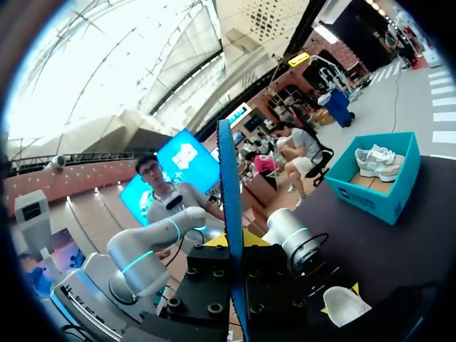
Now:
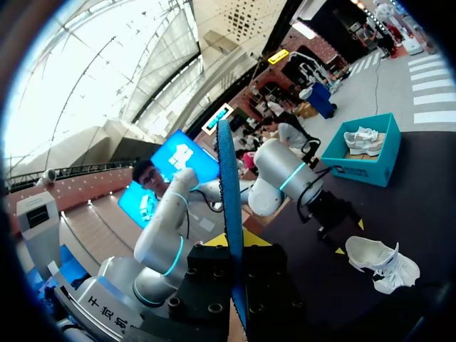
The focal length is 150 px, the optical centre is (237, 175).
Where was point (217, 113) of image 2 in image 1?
[235, 112]
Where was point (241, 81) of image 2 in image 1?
[261, 81]
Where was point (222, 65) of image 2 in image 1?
[244, 64]
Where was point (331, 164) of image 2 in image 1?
[335, 186]
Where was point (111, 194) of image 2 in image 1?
[119, 183]
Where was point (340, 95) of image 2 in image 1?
[359, 104]
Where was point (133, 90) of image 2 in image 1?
[153, 82]
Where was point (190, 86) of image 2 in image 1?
[211, 82]
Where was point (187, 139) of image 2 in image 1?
[193, 139]
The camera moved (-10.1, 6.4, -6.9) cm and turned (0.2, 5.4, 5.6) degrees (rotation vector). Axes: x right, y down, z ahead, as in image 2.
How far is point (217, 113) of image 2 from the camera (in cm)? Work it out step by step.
In image 1: (235, 112)
Lens distortion: small
Without the rotation = (235, 112) rotated by (-0.2, -5.4, -5.6) degrees = (215, 113)
Parallax in x = 215 - 217 = -2 px, too small to triangulate
Depth by eye ≈ 671.5 cm
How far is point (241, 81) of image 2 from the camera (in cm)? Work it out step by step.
In image 1: (261, 81)
Lens distortion: too large to triangulate
Depth by eye ≈ 622.6 cm
